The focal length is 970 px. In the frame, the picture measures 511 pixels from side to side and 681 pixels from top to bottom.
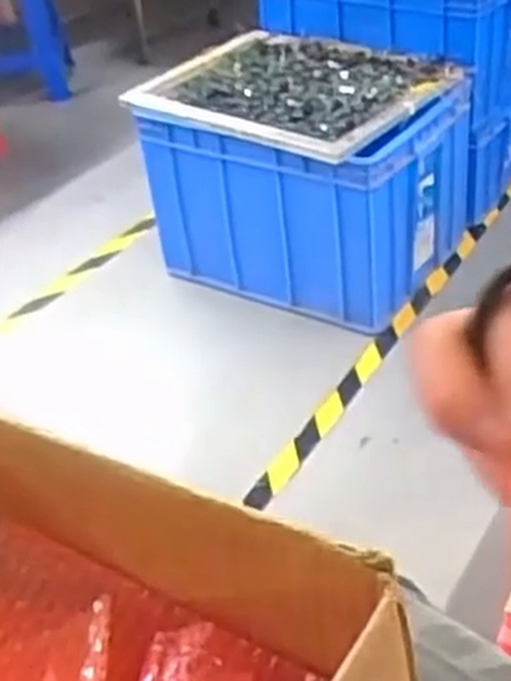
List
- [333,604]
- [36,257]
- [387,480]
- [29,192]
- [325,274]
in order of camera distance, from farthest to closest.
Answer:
[29,192], [36,257], [325,274], [387,480], [333,604]

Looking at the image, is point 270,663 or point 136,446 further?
point 136,446

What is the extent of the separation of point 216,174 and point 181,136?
92 mm

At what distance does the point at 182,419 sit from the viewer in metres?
1.827

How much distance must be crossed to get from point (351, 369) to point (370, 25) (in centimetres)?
67.2

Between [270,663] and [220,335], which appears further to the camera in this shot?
[220,335]

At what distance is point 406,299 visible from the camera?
6.011 ft

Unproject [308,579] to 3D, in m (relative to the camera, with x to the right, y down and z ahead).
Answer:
(0.022, 0.096, 0.398)

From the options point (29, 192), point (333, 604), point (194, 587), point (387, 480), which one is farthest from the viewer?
point (29, 192)

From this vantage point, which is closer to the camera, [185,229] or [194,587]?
[194,587]

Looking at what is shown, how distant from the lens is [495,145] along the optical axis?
1.993 metres

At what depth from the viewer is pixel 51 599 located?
0.479 meters

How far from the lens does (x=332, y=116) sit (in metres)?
1.670

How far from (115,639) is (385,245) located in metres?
1.371

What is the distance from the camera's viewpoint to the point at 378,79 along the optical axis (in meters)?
1.756

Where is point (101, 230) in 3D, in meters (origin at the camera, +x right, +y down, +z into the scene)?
(-0.344, -0.250, 2.216)

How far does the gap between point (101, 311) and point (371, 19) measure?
77.4 cm

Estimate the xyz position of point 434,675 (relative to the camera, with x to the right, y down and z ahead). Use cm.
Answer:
(10.5, 19.4, 57.1)

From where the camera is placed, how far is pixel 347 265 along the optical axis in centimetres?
172.9

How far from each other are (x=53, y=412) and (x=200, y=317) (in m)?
0.324

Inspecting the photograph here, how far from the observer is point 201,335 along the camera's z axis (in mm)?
1841

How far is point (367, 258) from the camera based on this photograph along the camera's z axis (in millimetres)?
1734

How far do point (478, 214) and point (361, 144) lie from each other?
1.835 feet
